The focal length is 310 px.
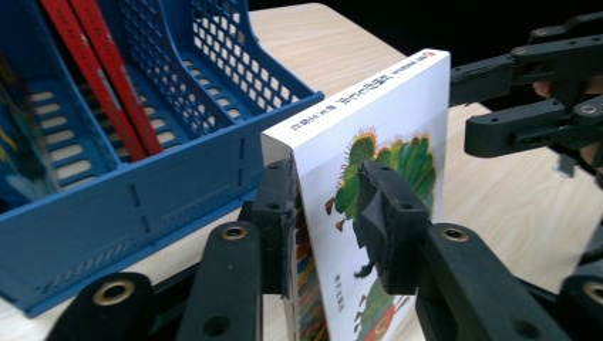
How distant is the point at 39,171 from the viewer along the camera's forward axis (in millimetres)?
232

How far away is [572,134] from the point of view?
0.142 m

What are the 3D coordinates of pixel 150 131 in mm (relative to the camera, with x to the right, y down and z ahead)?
(-134, -34, 273)

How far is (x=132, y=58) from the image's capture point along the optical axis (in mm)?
382

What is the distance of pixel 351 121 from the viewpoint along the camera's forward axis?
0.418 feet

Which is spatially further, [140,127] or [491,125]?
[140,127]

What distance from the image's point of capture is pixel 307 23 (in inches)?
22.76

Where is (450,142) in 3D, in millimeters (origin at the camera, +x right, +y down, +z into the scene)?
(200, -37, 413)

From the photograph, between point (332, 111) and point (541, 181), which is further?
point (541, 181)

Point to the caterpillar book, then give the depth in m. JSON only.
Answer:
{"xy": [398, 128], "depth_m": 0.153}

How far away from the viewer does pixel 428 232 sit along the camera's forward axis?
0.230 feet

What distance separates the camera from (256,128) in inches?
9.31

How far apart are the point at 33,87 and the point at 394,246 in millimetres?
427

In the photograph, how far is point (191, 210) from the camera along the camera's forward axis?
0.825 ft

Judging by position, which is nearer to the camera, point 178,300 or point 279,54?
point 178,300

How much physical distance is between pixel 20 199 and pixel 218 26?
0.851ft

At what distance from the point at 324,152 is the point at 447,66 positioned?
3.92 inches

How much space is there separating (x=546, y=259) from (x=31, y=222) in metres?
0.427
